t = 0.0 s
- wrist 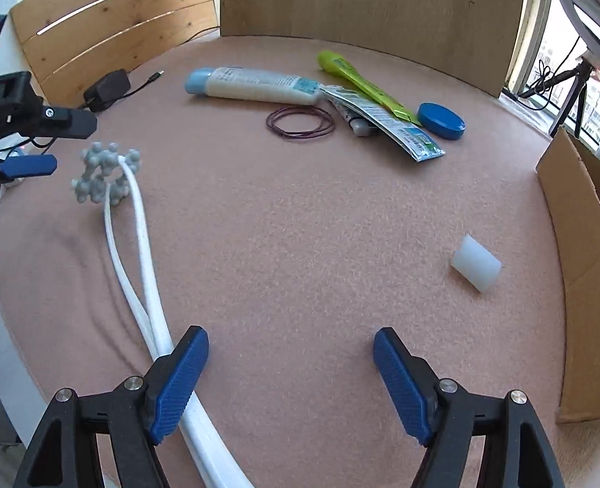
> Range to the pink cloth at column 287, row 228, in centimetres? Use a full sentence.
Seen from the camera, the pink cloth at column 287, row 228 lies at a depth of 15.2 cm.
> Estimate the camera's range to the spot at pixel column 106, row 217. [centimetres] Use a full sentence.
In this image, the depth of the spot at pixel column 106, row 217 is roughly 15.2 cm.
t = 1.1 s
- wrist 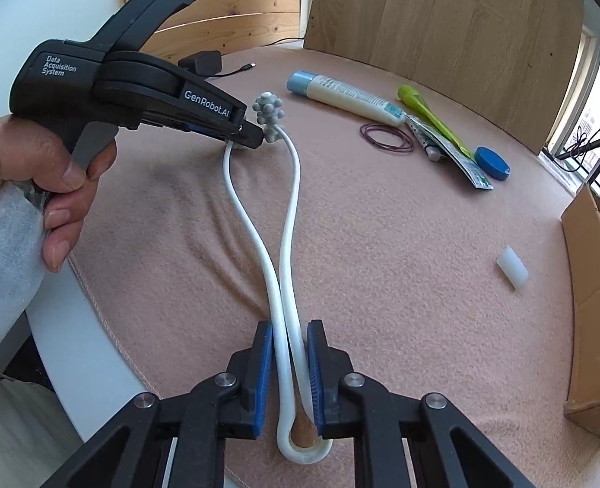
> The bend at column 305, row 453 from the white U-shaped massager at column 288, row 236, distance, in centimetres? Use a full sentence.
As the crow flies, the bend at column 305, row 453 to the white U-shaped massager at column 288, row 236 is 11.4 cm.
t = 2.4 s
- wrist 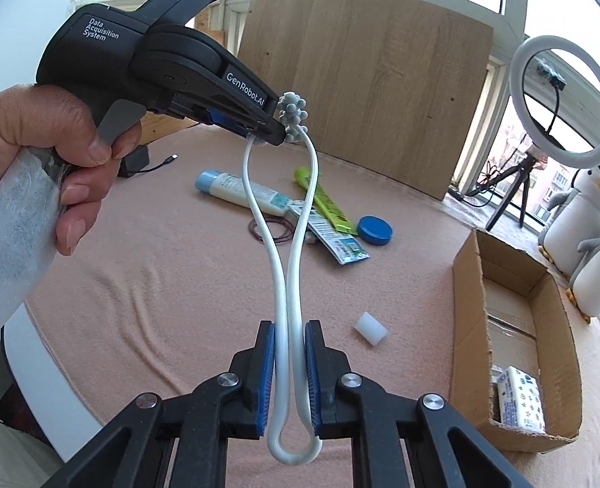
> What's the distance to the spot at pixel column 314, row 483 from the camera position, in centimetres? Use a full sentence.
The spot at pixel column 314, row 483 appears at a camera distance of 13.2 cm.
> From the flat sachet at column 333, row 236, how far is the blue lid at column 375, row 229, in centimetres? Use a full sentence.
The blue lid at column 375, row 229 lies at a distance from the flat sachet at column 333, row 236 of about 7.0 cm.
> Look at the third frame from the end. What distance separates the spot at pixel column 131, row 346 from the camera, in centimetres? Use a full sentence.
From the look of it, the spot at pixel column 131, row 346 is 11.3 cm from the camera.
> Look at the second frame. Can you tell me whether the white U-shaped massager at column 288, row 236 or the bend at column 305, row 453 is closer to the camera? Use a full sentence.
Of the two, the white U-shaped massager at column 288, row 236 and the bend at column 305, row 453, the one nearest the camera is the bend.
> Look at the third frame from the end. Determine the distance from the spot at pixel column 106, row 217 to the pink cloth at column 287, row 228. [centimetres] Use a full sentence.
The Euclidean distance from the spot at pixel column 106, row 217 to the pink cloth at column 287, row 228 measures 13.0 cm.
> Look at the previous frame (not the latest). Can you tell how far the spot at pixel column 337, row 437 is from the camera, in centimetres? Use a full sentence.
The estimated depth of the spot at pixel column 337, row 437 from the camera is 6.3 cm.
